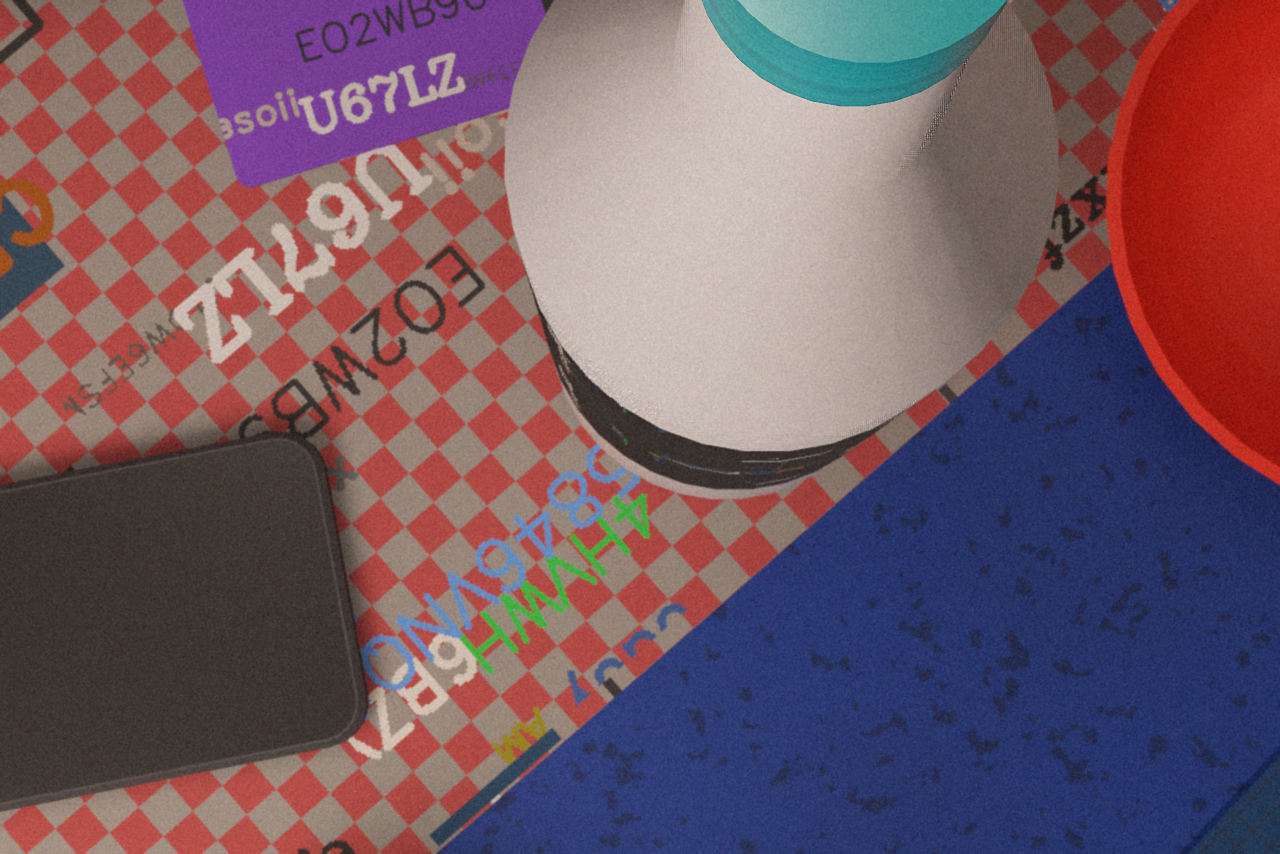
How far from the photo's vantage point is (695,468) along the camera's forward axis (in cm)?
40.2

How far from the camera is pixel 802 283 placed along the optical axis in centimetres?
27.4

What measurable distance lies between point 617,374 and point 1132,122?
0.195m

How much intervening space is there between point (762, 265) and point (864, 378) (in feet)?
0.108

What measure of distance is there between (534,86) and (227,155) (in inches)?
8.29

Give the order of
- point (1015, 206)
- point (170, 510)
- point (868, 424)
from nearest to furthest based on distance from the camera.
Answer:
point (1015, 206) → point (868, 424) → point (170, 510)

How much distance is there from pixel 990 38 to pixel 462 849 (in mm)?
259

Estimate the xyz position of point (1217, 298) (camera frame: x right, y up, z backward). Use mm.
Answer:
(125, 28, -492)

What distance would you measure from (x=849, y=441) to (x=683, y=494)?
0.451ft

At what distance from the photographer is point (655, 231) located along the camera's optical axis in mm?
277

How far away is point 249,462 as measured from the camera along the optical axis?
485mm

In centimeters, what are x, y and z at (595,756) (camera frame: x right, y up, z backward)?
(-1.0, -7.1, -48.9)

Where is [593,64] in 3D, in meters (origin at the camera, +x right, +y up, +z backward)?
(-0.006, 0.045, -0.284)

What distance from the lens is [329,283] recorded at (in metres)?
0.497

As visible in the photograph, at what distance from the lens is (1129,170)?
47.1 cm

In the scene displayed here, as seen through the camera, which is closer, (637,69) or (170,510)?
(637,69)

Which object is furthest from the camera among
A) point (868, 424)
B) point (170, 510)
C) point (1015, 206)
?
point (170, 510)

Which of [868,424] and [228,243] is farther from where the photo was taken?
[228,243]

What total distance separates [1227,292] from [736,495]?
0.382 feet

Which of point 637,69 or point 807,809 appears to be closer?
point 637,69

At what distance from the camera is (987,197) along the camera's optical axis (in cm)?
28.2

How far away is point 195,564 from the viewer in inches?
19.03

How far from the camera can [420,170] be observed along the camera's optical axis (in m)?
0.499
